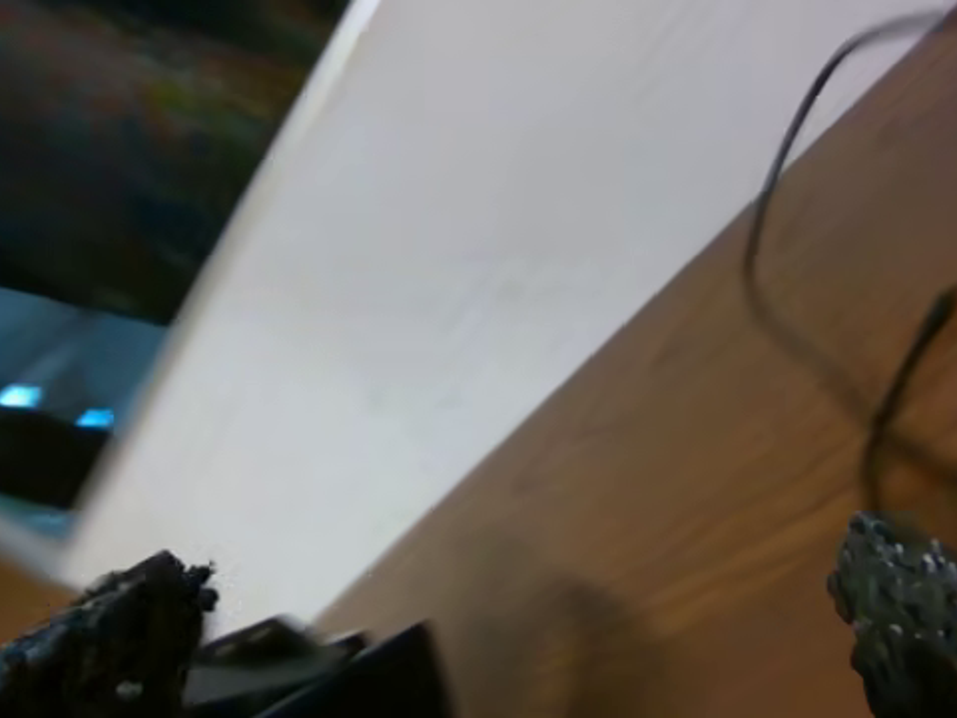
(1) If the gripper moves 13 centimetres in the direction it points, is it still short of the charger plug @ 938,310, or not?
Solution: yes
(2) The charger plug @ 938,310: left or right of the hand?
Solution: right
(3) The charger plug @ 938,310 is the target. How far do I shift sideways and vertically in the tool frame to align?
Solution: 22.8 centimetres right / 4.4 centimetres down
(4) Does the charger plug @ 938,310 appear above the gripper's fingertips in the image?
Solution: yes
